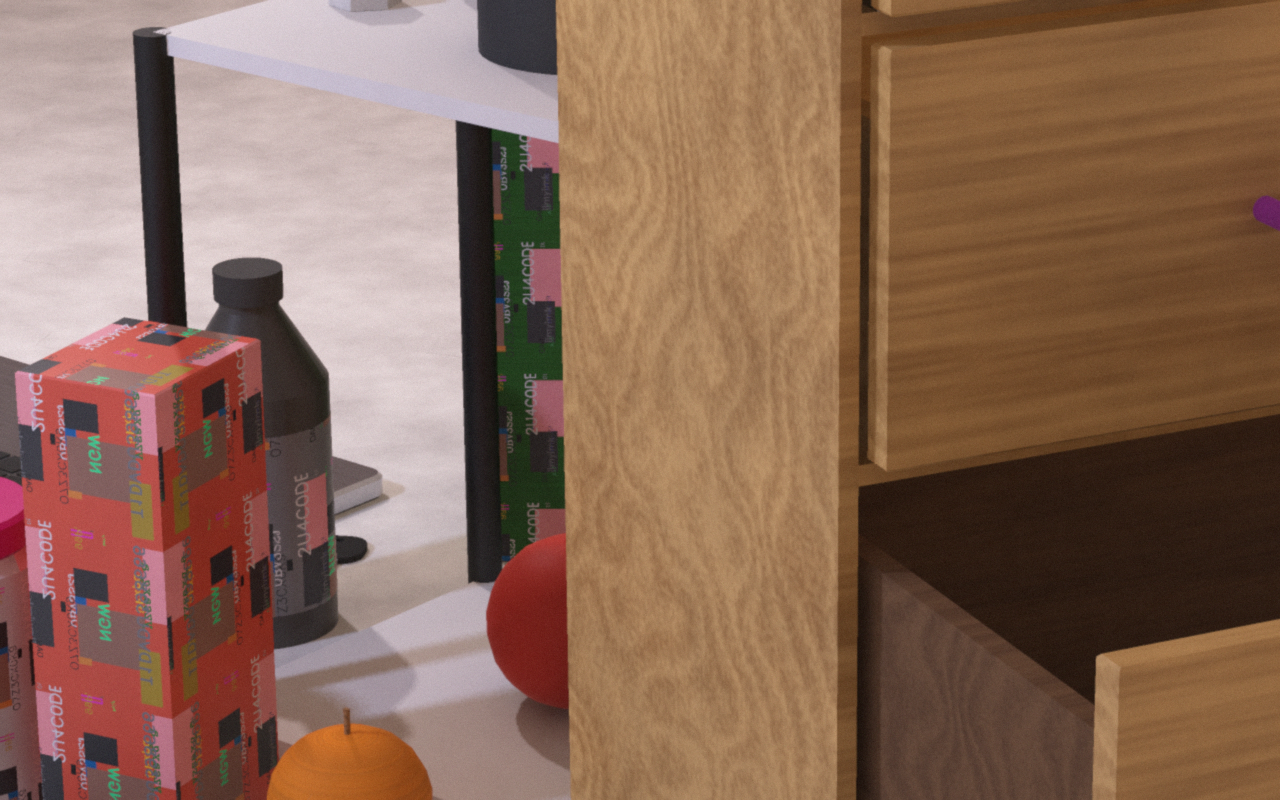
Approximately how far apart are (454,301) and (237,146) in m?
0.341

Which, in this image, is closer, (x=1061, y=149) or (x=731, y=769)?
(x=1061, y=149)

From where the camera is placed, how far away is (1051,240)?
1.184 meters

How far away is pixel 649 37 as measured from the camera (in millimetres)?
1272

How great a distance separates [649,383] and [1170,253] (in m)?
0.192

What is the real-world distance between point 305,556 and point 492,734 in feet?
0.483

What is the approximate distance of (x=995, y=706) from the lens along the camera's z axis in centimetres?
114.7

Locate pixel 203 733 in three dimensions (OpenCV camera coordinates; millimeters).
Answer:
(-166, 127, 1564)

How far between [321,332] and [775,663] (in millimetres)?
958

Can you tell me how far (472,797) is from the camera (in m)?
1.614

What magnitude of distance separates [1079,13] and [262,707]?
0.434 m

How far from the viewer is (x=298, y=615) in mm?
1776

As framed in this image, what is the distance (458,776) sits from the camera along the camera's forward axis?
1.633m

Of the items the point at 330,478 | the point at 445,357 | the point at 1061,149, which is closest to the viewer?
the point at 1061,149

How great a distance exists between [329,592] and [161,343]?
261 mm

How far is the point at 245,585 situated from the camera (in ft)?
5.170

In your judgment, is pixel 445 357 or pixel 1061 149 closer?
pixel 1061 149

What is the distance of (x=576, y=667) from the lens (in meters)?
1.409

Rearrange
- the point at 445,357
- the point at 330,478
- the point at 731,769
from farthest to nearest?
1. the point at 445,357
2. the point at 330,478
3. the point at 731,769

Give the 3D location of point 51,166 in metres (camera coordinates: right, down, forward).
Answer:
(-0.355, -0.141, 2.482)

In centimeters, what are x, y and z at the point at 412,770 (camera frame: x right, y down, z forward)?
(-8.6, 13.9, 154.7)

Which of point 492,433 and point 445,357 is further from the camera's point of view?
point 445,357

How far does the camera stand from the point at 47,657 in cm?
156.2
